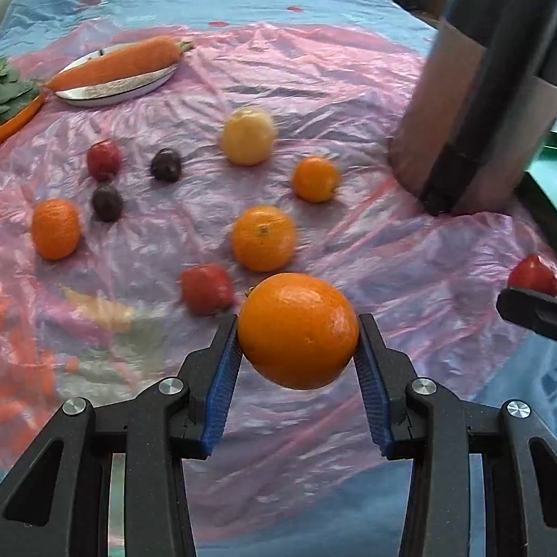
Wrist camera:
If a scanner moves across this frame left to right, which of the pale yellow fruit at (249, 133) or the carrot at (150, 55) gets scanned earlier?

The carrot.

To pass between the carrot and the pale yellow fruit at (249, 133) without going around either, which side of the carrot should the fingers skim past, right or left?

Right.

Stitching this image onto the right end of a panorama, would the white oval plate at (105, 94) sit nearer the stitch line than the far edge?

Yes.

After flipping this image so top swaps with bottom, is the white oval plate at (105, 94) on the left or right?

Left.

